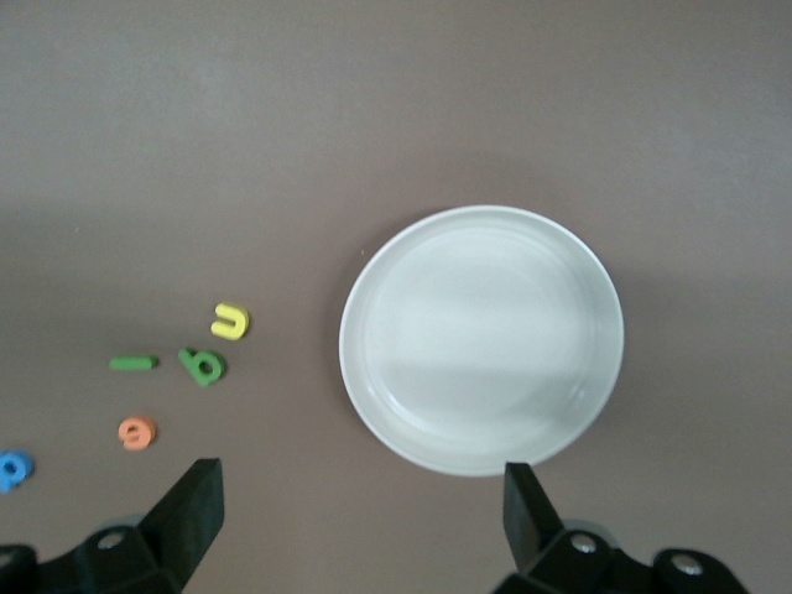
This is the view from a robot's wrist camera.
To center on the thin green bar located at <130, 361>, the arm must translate left.
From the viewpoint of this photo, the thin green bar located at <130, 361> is thirty-six centimetres away.
